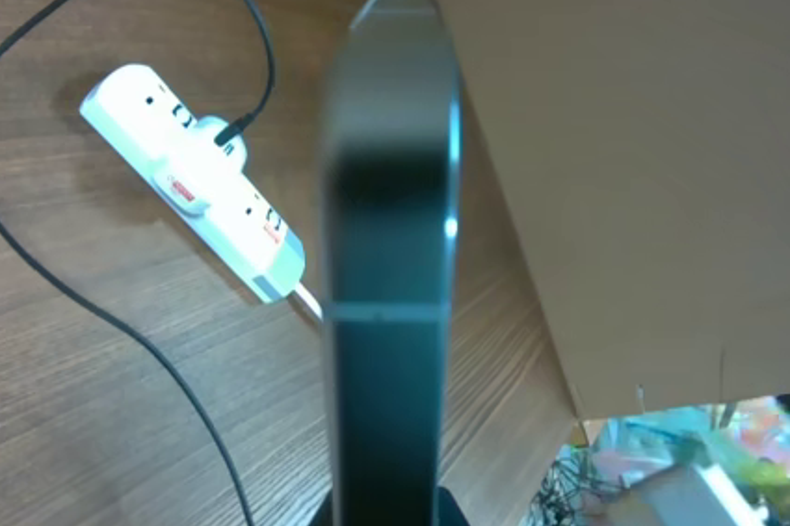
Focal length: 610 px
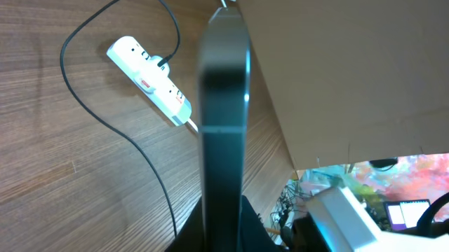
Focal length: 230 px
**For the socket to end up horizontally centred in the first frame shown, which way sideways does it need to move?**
right

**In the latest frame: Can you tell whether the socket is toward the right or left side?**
left

